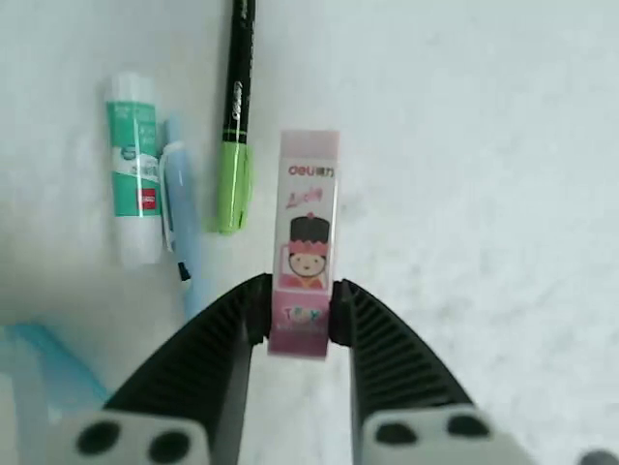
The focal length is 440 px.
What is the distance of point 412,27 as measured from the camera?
0.762ft

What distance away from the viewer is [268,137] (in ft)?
0.784

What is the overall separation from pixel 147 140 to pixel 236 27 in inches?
2.86

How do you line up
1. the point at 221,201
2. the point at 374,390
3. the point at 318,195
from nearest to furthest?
the point at 374,390
the point at 318,195
the point at 221,201

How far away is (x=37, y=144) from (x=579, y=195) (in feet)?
0.976

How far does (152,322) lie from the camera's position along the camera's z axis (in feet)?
0.797

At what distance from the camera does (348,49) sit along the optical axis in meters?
0.235

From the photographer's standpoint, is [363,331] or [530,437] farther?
[530,437]

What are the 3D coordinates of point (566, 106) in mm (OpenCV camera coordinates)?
(135, -63, 228)

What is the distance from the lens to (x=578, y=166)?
228 mm

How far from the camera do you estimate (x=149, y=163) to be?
22.4cm

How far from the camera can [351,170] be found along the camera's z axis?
237 mm

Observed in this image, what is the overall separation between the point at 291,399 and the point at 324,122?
0.152m

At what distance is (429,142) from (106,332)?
0.678 ft

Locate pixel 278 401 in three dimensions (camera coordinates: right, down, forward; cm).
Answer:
(-1.5, 9.6, 24.1)

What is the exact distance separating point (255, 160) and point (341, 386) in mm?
132

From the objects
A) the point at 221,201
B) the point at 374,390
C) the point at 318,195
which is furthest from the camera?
the point at 221,201

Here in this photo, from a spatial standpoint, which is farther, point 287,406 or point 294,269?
point 287,406

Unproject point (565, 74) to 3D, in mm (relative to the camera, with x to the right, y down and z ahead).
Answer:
(135, -79, 227)

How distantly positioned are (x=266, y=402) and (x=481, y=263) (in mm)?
138

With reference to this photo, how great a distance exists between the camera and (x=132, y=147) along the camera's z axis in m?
0.220

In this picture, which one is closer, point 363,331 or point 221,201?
point 363,331

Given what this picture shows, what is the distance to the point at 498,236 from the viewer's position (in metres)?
0.232
